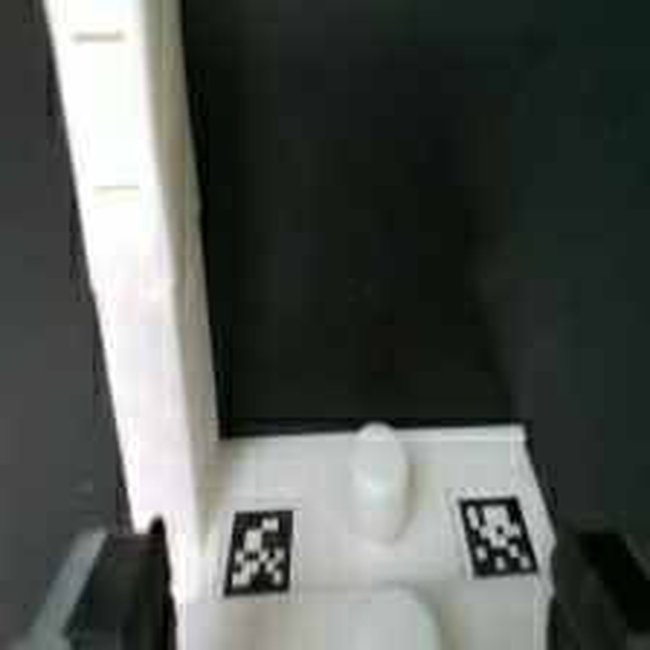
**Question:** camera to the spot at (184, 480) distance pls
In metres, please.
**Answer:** 0.140 metres

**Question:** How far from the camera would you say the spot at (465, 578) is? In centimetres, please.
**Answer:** 14.3 centimetres

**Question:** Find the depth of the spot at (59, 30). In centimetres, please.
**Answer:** 10.2 centimetres

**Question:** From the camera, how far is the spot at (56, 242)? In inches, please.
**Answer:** 5.9 inches

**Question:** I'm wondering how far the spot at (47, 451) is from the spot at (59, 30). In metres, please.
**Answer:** 0.106 metres

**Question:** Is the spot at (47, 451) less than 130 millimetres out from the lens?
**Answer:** No

